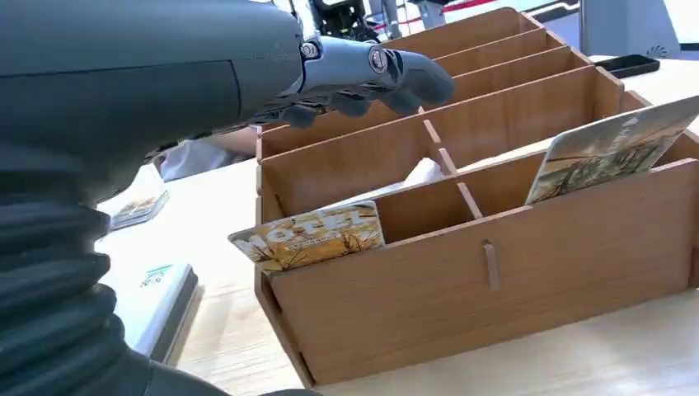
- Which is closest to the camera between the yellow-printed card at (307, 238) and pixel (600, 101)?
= yellow-printed card at (307, 238)
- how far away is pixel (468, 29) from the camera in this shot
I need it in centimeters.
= 23.7
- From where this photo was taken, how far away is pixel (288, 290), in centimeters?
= 13.8
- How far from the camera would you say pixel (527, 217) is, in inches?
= 5.1
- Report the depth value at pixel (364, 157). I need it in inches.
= 7.5
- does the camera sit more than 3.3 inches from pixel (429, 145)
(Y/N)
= Y
